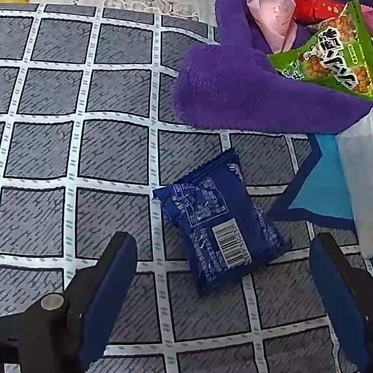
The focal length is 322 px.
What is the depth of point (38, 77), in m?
0.169
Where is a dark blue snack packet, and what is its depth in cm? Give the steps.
Location: (221, 228)
Edges: (191, 171), (247, 273)
Apparent size = sqrt((247 - 191)**2 + (273 - 171)**2) = 116 px
True size ~ 5.8 cm
Distance from the camera = focal length * true size / apparent size = 322 * 5.8 / 116 = 16.1 cm
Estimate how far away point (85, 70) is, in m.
0.182
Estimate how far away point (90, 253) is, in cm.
13.4
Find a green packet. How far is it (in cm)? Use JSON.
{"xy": [333, 56], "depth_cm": 20.1}
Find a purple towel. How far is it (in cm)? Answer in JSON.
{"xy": [228, 84], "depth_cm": 17.1}
